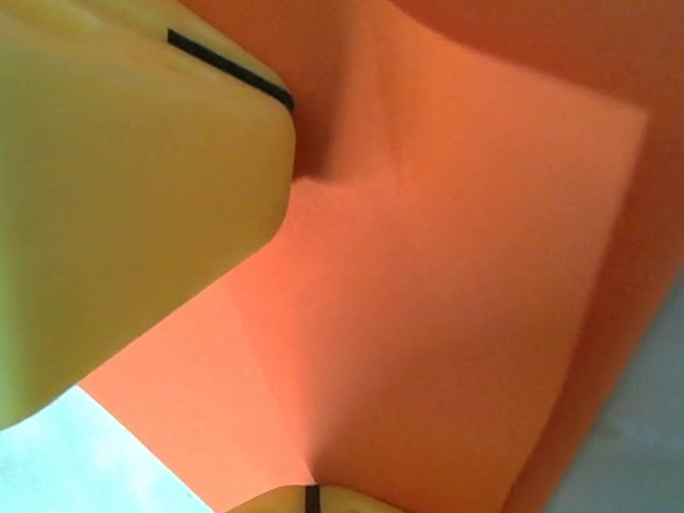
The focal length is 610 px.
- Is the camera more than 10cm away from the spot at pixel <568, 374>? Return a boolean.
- False
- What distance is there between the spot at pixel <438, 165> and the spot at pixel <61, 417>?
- 11.8cm
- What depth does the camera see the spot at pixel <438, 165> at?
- 6.8cm
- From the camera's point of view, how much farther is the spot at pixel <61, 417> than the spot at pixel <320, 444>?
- 5.2cm
